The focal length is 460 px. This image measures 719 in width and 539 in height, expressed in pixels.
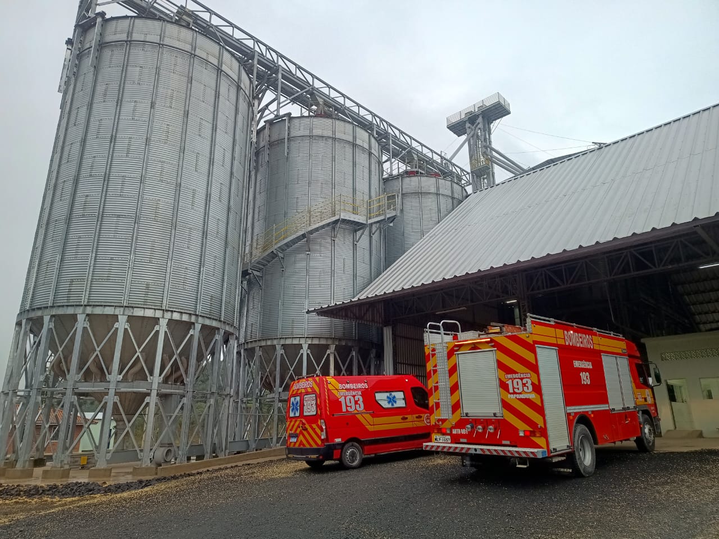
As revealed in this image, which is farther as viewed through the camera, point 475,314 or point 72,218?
point 475,314

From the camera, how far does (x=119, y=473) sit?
15.3 metres

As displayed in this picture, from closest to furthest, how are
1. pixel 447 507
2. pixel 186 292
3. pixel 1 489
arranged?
pixel 447 507 → pixel 1 489 → pixel 186 292

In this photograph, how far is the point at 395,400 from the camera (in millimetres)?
15336

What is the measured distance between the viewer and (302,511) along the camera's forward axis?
7.95 metres

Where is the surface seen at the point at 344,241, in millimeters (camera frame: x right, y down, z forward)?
(-860, -1640, 26375)

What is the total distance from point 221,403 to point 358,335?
8.32 m

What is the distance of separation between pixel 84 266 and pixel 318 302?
440 inches

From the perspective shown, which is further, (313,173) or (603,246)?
(313,173)

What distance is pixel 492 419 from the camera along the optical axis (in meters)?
9.49

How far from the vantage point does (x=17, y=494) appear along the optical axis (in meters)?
11.4

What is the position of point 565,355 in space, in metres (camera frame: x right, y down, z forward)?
(4.60, 1.92, 10.16)

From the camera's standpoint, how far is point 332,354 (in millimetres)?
23891

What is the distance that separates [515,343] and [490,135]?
3965cm

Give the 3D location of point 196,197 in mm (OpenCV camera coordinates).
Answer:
(-6939, -3046, 19406)

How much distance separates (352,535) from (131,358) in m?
13.6

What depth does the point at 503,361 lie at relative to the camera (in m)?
9.59

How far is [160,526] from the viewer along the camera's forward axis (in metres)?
7.56

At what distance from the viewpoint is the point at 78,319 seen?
16.2 m

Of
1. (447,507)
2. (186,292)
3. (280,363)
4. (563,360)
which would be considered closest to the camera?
(447,507)

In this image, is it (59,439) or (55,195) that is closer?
(59,439)

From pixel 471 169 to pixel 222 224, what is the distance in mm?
29202

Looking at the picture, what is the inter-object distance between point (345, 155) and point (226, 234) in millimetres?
10522
